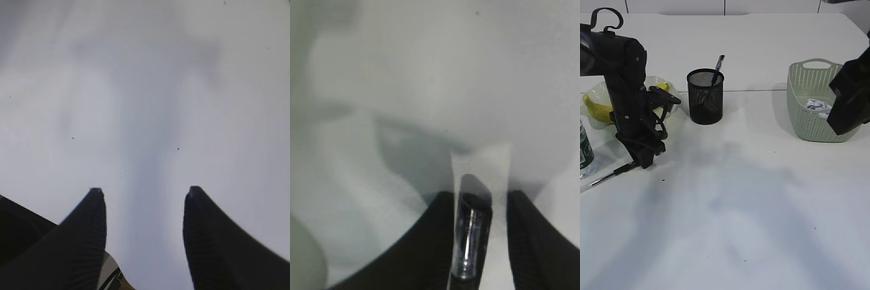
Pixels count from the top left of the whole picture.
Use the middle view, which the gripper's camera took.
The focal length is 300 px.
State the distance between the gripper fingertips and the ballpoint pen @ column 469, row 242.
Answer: 14 millimeters.
